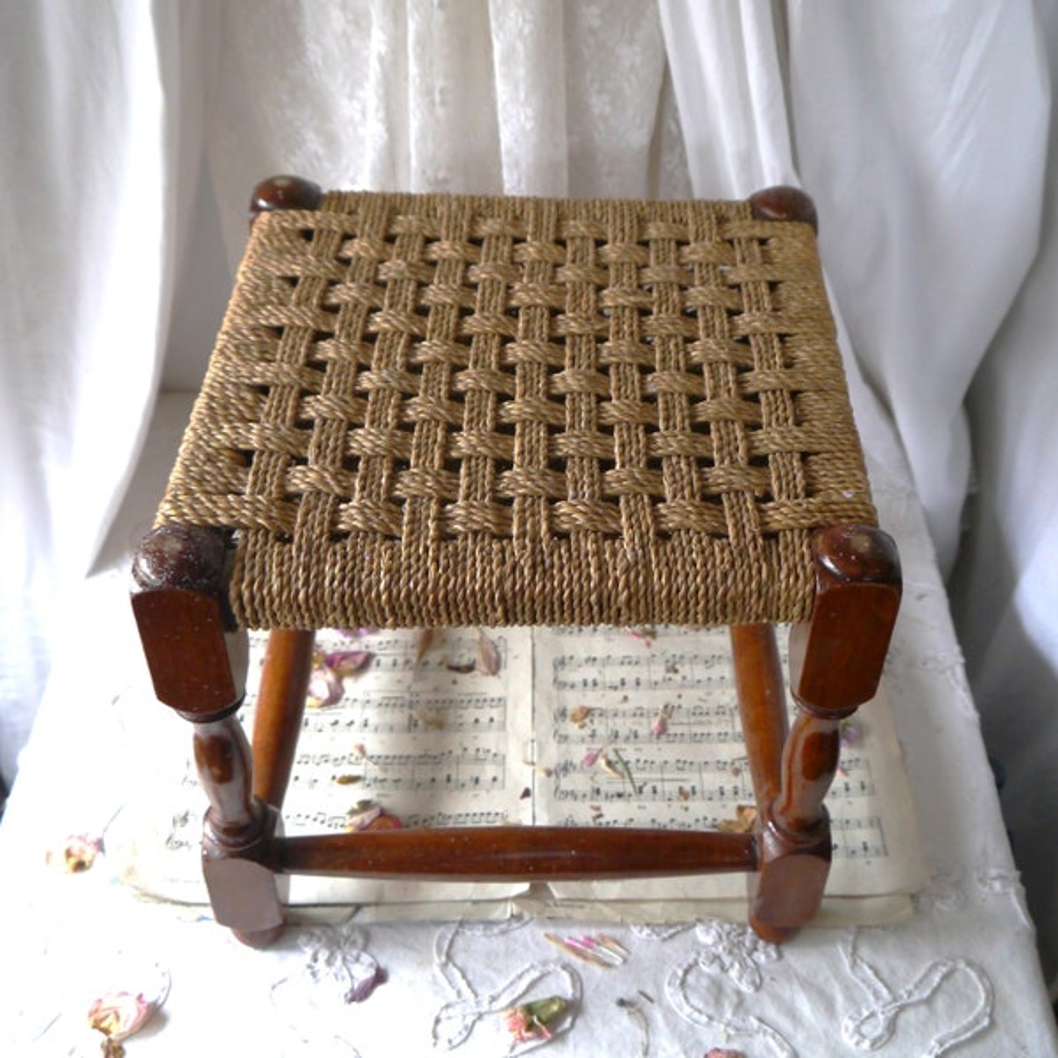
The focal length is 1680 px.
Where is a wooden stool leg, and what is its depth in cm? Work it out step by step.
Position in the image: (214, 709)
Endpoints: (168, 526), (260, 946)
Span in pixels = sqrt((260 - 168)**2 + (946 - 526)**2) = 430 px
Real span ~ 22.0 cm
Depth = focal length * real span / span in pixels = 1680 * 22.0 / 430 = 86.0 cm
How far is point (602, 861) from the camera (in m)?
0.972
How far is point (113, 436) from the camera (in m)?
1.205
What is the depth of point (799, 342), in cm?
95.8
